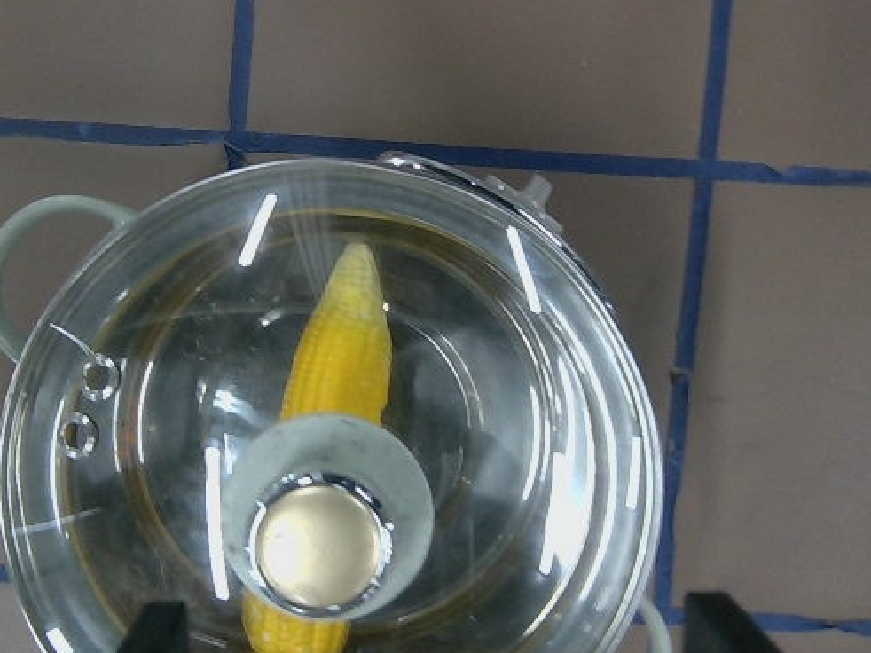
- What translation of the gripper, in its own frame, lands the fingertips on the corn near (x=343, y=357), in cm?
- left by 2.3 cm, then up by 2.1 cm, then forward by 18.7 cm
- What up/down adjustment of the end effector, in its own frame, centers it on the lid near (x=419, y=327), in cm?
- up by 2.7 cm
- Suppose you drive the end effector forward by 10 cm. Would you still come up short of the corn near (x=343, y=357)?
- yes
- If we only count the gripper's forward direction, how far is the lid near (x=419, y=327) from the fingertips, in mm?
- 239 mm
